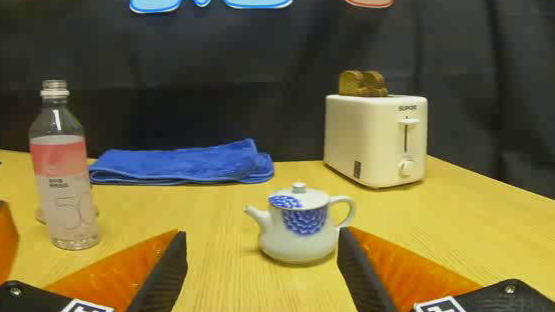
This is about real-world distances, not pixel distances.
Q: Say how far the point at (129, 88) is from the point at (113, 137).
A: The distance is about 131 mm.
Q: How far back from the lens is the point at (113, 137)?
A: The camera is 642 mm from the point at (113, 137).
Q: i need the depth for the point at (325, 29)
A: Roughly 650 mm from the viewpoint.
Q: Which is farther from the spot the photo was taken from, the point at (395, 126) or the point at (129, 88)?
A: My answer is the point at (129, 88).
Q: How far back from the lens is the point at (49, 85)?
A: The depth is 257 mm.
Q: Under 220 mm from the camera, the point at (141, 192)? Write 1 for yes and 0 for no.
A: 0
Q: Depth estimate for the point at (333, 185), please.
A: 560 mm.
